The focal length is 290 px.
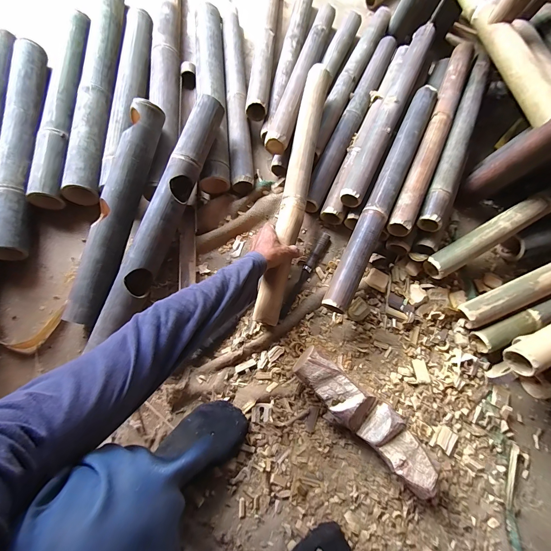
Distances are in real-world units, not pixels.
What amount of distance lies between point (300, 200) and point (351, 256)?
0.168 m

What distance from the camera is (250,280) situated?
50.5 cm

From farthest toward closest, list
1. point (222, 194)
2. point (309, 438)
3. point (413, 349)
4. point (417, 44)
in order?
point (417, 44), point (222, 194), point (413, 349), point (309, 438)

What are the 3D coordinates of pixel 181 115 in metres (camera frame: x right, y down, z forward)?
(-0.253, -0.428, 0.763)

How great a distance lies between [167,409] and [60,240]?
0.465m

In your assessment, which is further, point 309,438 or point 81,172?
point 81,172

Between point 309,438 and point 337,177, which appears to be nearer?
point 309,438

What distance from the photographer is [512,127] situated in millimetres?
852

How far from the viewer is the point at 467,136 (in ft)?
2.316

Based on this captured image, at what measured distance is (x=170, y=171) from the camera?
0.624m

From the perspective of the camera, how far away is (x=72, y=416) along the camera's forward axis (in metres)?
0.220

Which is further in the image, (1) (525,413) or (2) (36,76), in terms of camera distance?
(2) (36,76)

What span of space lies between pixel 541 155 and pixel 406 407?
60.1 centimetres

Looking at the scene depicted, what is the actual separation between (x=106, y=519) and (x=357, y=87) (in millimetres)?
1003

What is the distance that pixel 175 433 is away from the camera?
0.549 m

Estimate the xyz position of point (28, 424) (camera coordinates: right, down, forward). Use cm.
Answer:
(-17.1, 10.3, 19.7)

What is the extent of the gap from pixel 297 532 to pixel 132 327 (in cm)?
50.0

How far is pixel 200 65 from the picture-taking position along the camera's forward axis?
0.778 meters

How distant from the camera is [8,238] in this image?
600 mm

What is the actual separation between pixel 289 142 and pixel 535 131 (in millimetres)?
507

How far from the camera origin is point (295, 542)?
20.45 inches

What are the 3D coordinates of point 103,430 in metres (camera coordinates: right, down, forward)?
(-0.156, 0.140, 0.258)

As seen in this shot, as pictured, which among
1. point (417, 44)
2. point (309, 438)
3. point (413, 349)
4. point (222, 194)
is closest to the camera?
point (309, 438)
